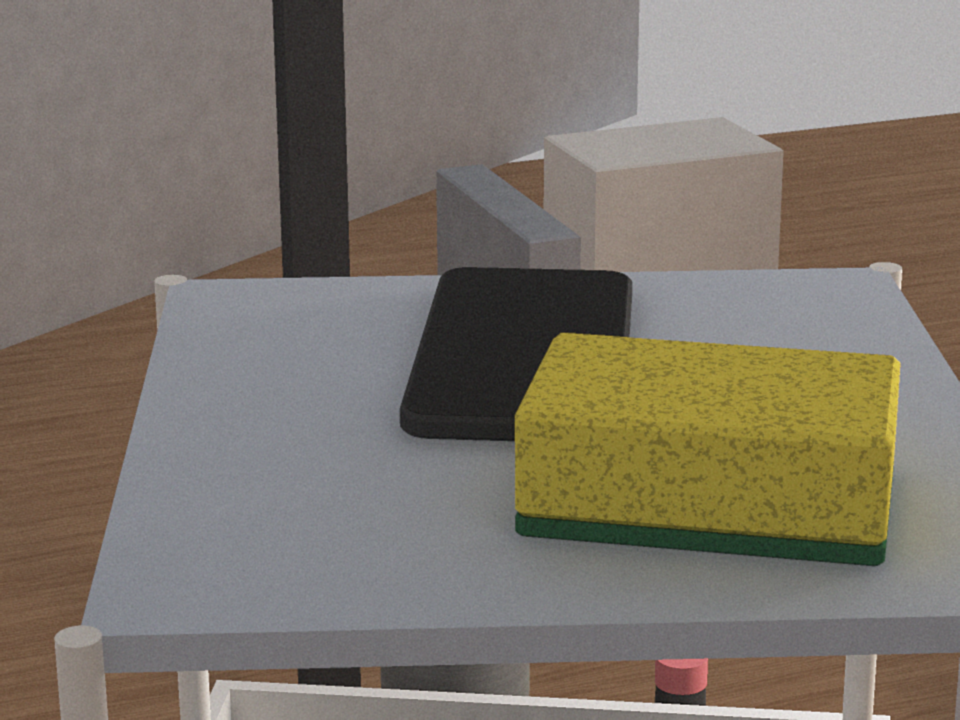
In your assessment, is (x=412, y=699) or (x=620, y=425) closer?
(x=620, y=425)

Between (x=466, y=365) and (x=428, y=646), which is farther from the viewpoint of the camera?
(x=466, y=365)

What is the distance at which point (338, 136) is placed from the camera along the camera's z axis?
2.885 metres

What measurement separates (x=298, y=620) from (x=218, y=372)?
7.27 inches

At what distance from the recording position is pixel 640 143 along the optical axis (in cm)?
403.9

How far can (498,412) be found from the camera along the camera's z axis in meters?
0.717

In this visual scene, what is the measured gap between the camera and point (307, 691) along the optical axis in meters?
1.290

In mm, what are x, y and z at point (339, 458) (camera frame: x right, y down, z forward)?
(-43, 30, 704)

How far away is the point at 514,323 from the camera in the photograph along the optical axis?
792 mm

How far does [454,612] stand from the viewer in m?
0.608

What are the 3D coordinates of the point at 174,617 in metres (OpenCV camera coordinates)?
(-0.081, 0.069, 0.606)

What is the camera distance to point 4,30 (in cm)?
463.4

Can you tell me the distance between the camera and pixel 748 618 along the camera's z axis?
0.604 metres

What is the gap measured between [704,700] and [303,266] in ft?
5.539

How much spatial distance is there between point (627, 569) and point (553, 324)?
0.573 feet

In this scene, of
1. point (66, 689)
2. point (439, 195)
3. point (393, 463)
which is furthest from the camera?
point (439, 195)

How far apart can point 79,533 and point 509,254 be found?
103.1cm

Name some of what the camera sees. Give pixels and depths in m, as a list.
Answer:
- phone (500,343): 0.774 m
